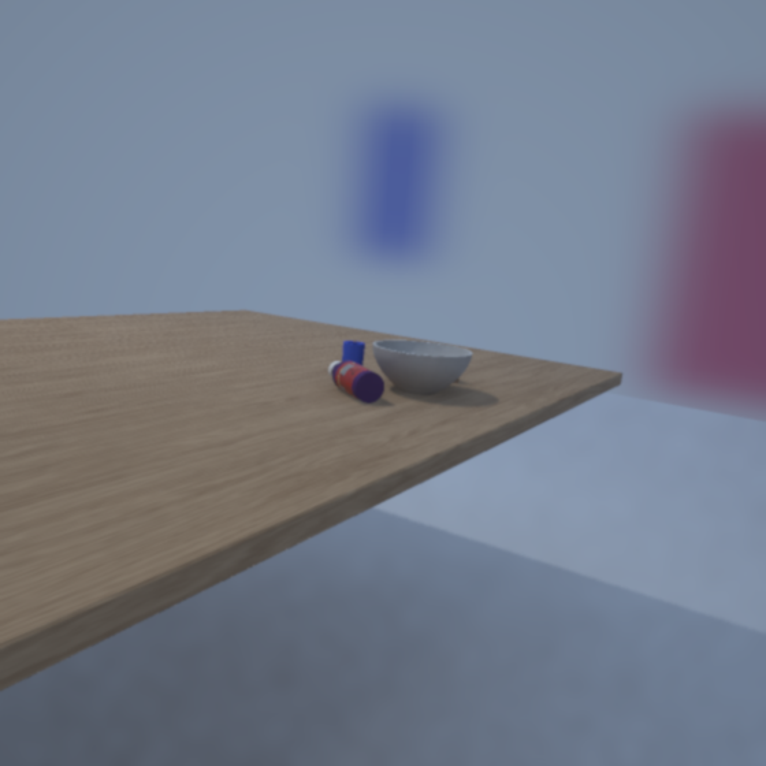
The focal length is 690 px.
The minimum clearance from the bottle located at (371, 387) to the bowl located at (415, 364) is 1.3 inches.
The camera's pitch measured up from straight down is 79°.
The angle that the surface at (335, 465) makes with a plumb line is 90°.
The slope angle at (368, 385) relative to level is 90°.
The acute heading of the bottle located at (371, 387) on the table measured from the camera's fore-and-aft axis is 26°.
